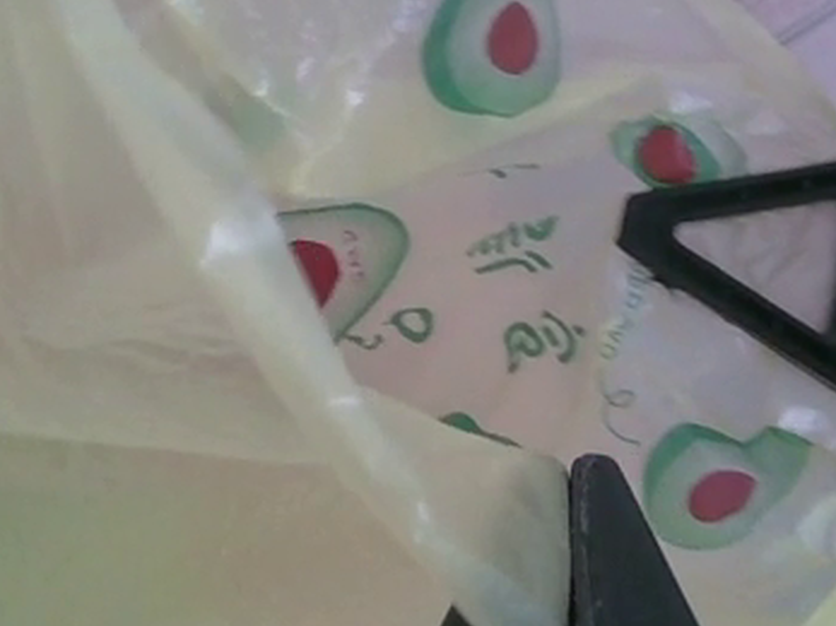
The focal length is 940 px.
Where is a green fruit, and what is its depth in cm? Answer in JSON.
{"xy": [707, 482], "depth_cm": 23.0}
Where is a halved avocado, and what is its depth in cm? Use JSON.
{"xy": [495, 37], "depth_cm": 26.1}
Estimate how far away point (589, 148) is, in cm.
25.8
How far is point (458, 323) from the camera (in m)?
0.276
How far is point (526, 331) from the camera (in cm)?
26.4
